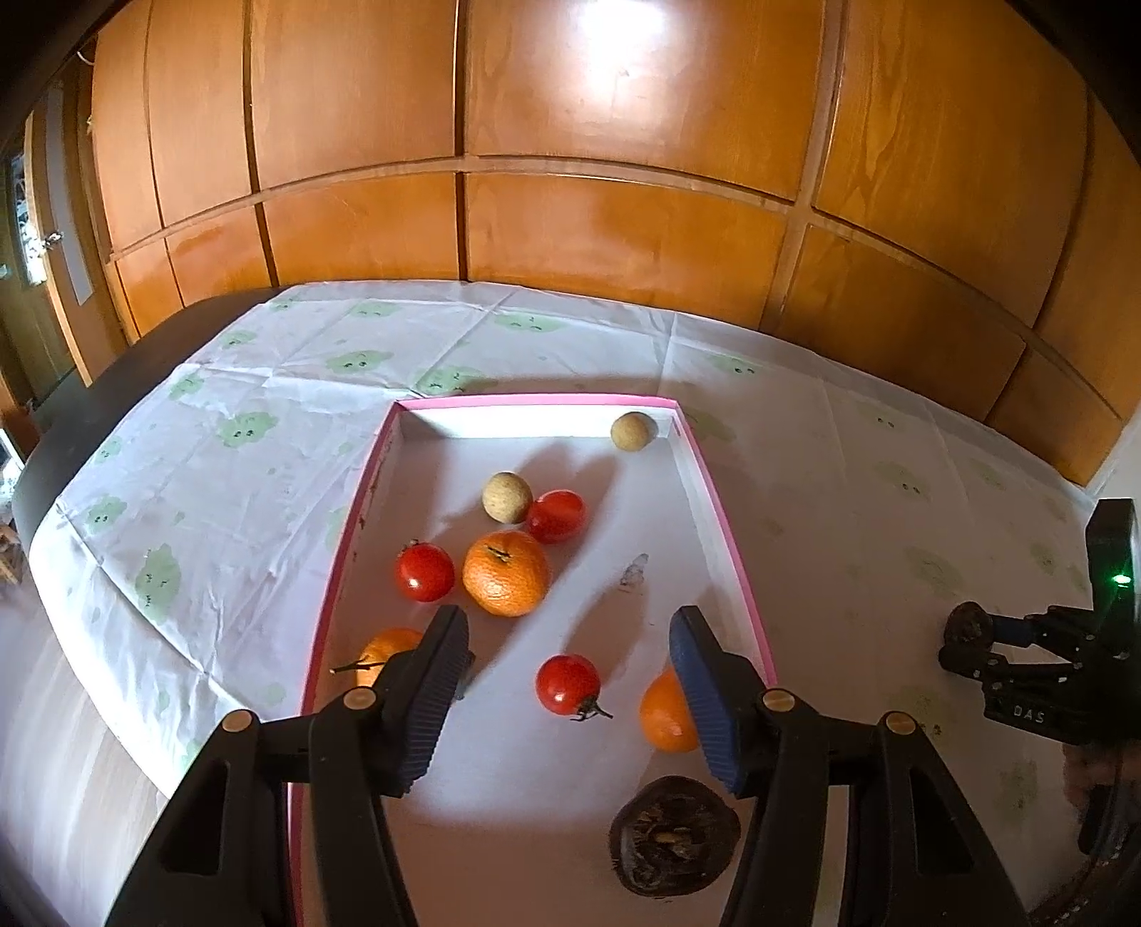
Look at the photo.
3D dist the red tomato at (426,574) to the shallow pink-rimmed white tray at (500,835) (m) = 0.119
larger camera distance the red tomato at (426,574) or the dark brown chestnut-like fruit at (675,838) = red tomato
